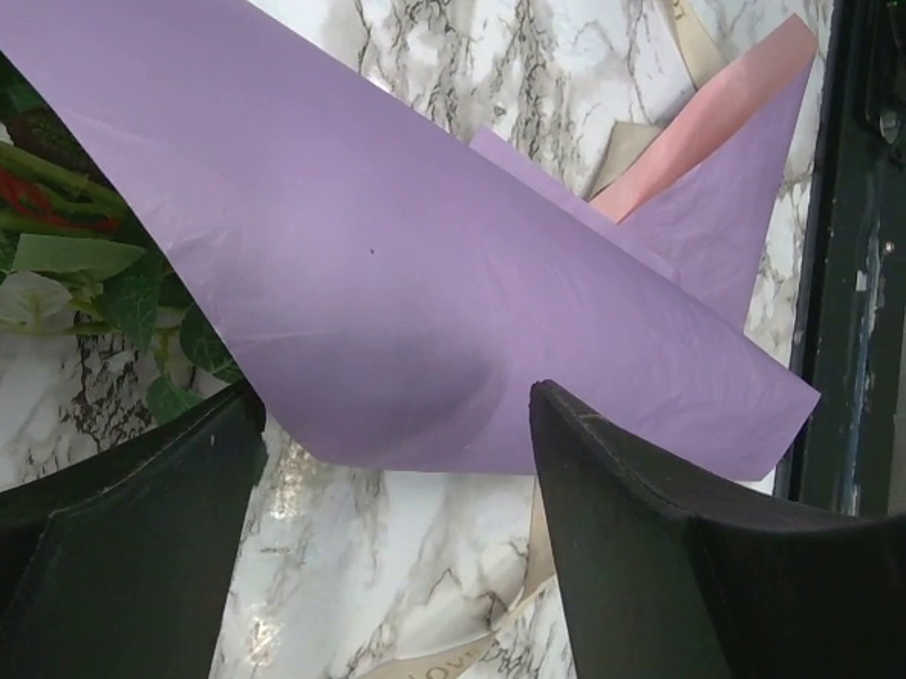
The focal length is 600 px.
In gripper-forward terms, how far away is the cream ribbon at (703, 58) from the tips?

Approx. 268 millimeters.

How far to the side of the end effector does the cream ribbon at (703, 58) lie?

Right 177 millimeters.

